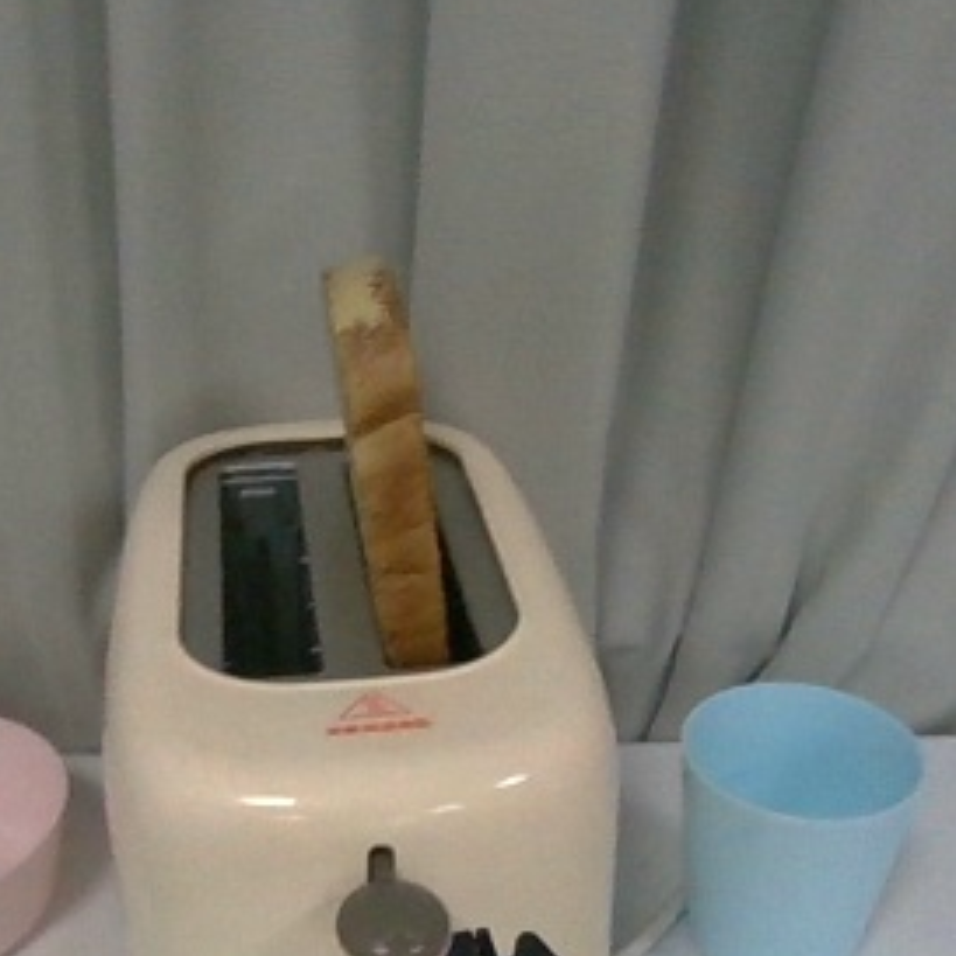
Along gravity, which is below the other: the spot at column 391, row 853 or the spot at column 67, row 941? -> The spot at column 67, row 941
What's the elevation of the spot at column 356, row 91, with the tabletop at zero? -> Around 27.3 cm
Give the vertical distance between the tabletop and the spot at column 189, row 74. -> Around 28.1 cm
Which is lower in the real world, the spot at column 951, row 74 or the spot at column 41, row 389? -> The spot at column 41, row 389
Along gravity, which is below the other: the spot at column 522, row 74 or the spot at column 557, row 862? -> The spot at column 557, row 862
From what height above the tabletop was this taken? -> Around 35.2 cm
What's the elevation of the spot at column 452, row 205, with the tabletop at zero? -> Around 24.1 cm
